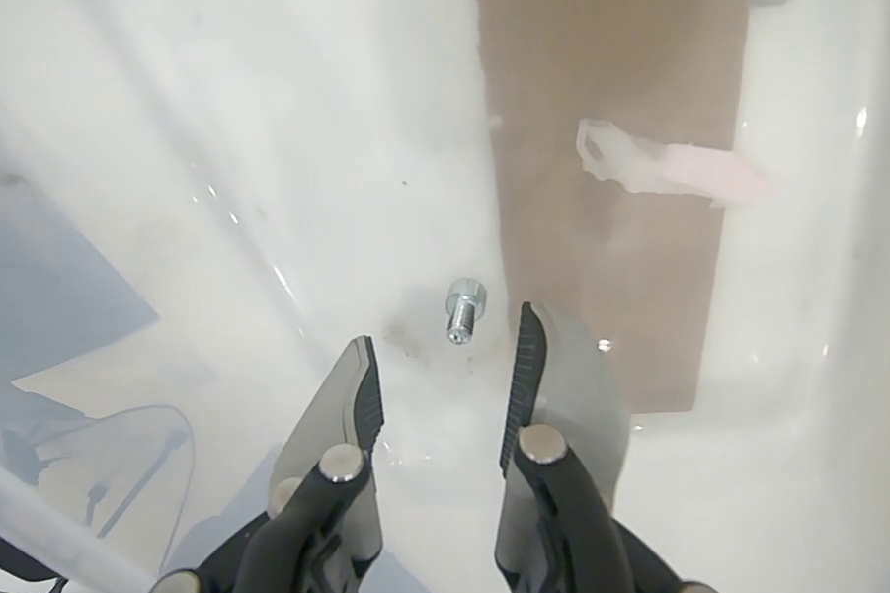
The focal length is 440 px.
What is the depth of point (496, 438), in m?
0.193
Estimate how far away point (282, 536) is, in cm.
7.2
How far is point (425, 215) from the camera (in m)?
0.131
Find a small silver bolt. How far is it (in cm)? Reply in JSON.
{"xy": [459, 307], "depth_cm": 14.4}
